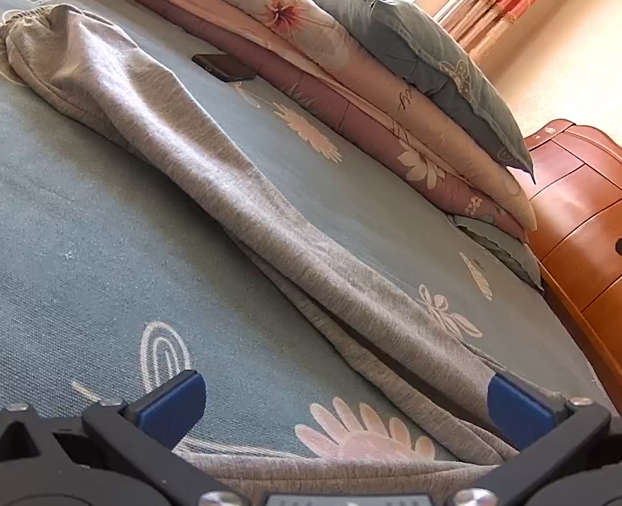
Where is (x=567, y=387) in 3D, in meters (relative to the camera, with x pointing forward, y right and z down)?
(0.636, 0.446, 0.233)

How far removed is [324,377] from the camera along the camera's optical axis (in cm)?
26.6

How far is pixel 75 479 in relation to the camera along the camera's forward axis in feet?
0.191

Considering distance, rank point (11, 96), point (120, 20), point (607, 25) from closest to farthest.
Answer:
point (11, 96) < point (120, 20) < point (607, 25)

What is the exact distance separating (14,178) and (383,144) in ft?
2.723

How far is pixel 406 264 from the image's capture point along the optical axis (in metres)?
0.524

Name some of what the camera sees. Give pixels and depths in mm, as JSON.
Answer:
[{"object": "bed", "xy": [4, 228], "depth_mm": 172}, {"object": "grey trousers", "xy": [213, 183], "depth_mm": 287}]

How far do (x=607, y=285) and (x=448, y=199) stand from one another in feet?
1.750

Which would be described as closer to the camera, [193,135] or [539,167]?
[193,135]

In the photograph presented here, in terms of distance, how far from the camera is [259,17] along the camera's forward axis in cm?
75.3

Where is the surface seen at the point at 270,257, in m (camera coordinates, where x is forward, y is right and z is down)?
(0.286, -0.027, 0.003)

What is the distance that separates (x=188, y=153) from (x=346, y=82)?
645 mm

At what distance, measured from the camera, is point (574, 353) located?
0.882 metres

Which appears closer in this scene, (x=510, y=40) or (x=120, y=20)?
(x=120, y=20)

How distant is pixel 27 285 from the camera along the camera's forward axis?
0.162 meters

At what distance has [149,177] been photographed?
29.2cm

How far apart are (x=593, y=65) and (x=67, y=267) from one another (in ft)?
7.380

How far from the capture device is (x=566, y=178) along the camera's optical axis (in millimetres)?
1362
